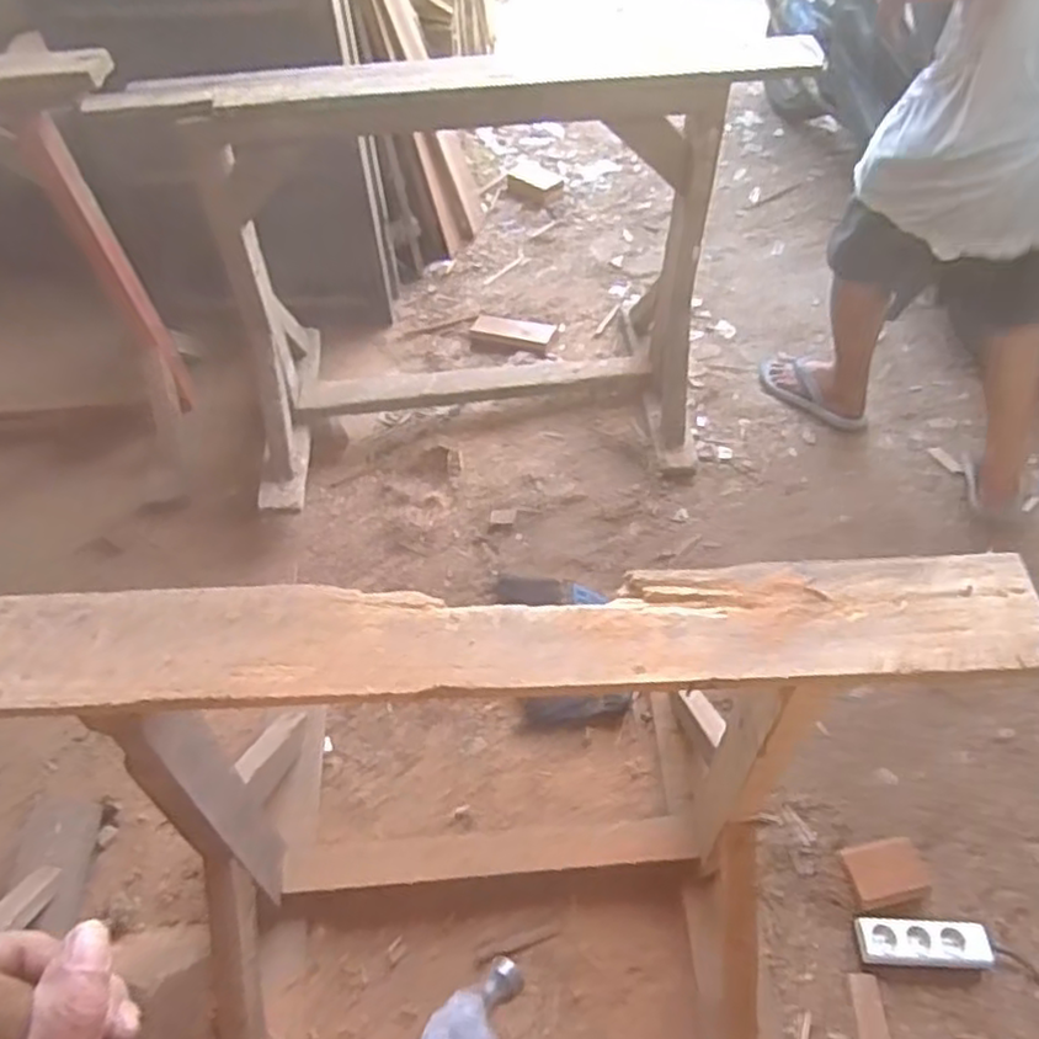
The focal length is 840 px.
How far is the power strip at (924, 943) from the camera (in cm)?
126.9
